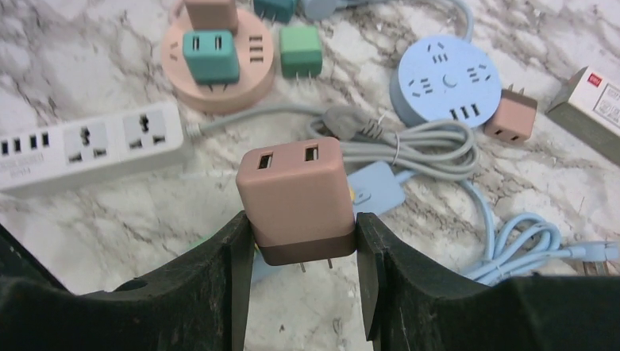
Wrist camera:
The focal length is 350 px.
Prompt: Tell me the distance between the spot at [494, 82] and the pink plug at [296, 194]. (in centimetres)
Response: 30.9 cm

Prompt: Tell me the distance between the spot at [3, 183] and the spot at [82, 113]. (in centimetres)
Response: 9.0 cm

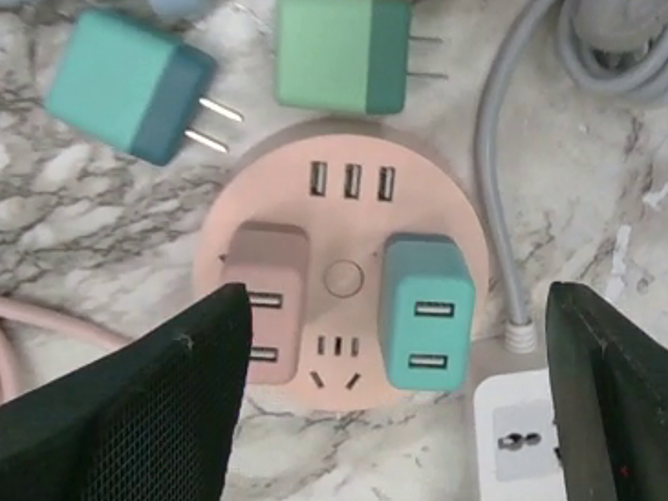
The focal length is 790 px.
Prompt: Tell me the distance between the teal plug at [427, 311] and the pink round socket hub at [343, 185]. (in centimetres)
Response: 6.0 cm

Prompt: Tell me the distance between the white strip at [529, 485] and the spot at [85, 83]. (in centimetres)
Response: 22.8 cm

